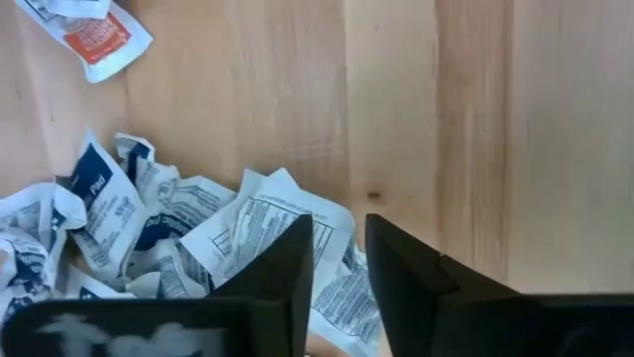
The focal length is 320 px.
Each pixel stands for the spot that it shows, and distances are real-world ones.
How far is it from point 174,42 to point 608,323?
5.56 inches

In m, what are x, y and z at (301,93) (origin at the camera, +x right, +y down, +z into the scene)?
(-0.005, -0.030, 0.120)

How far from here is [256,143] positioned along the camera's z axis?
0.414 ft

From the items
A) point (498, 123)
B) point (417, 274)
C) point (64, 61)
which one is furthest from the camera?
point (64, 61)

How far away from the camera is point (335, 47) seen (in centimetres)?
11.5

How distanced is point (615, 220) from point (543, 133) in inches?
1.58

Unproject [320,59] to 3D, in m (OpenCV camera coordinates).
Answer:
(0.002, -0.042, 0.117)

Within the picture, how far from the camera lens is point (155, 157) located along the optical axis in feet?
0.440

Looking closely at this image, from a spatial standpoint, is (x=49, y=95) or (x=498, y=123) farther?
(x=49, y=95)

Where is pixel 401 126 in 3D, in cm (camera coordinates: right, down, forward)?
(3.1, -1.8, 11.7)

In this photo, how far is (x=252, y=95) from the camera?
0.123m

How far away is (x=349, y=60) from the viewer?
0.115m

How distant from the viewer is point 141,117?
13.2 centimetres

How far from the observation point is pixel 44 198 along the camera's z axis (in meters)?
0.138

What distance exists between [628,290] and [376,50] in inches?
4.91

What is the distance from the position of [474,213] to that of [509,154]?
2.4 cm

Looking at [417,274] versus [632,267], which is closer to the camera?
[417,274]

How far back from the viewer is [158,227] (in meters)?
0.128

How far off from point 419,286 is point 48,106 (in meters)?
0.163

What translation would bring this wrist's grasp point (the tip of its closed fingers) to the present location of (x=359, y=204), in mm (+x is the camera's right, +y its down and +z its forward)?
(6, -7, 15)

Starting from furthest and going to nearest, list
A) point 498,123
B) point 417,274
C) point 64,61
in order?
point 64,61 → point 498,123 → point 417,274

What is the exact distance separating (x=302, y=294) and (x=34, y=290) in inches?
5.66

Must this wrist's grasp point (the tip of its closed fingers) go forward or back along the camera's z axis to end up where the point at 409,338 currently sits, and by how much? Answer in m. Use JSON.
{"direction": "back", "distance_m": 0.039}

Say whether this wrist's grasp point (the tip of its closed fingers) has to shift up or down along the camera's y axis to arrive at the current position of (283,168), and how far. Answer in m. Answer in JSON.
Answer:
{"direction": "up", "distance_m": 0.021}

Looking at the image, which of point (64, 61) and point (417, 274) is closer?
point (417, 274)

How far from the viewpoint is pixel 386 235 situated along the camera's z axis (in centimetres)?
8.7

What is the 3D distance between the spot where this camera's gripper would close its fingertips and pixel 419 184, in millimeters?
33
